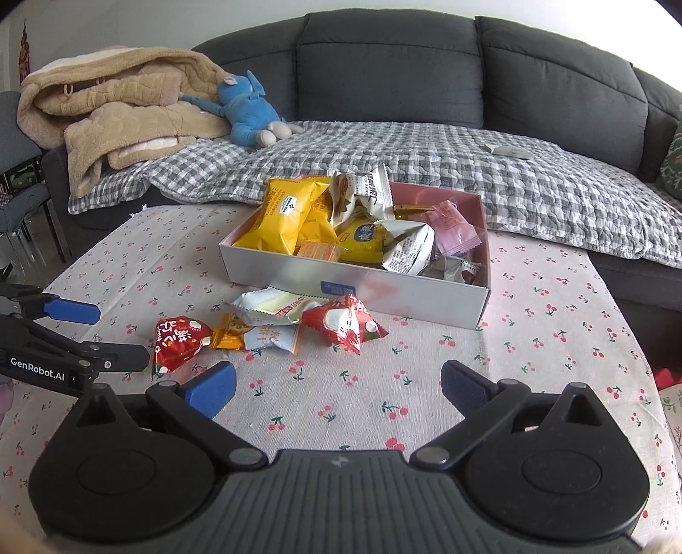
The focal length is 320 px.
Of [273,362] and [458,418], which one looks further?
[273,362]

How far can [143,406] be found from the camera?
76 millimetres

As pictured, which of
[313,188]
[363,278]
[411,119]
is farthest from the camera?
[411,119]

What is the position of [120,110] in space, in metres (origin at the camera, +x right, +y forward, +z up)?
(-0.607, 0.621, 0.502)

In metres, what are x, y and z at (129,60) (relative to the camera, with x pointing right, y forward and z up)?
(-0.632, 0.607, 0.695)

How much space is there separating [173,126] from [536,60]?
3.419 ft

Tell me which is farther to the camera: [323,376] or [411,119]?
[411,119]

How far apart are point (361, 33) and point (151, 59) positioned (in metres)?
0.660

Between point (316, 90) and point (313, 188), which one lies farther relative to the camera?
point (316, 90)

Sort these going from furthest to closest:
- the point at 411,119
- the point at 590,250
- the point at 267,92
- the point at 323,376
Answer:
the point at 267,92 > the point at 411,119 > the point at 590,250 > the point at 323,376

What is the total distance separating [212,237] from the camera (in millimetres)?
421

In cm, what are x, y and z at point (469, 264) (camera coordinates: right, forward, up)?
(11.7, 26.5, 2.3)

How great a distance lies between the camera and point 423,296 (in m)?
0.249

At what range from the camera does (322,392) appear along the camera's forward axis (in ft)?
0.695

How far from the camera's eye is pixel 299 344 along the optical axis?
247mm

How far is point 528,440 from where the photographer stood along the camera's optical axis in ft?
0.180

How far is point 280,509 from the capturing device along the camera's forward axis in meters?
0.042

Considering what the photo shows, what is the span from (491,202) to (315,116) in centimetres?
67.4

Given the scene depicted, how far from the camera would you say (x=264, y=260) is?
0.285 meters

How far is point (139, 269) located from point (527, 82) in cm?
100.9

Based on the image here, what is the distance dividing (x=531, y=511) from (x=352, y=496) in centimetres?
3.2

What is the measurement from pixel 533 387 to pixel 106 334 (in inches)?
15.80

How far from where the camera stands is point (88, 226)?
70.0 centimetres
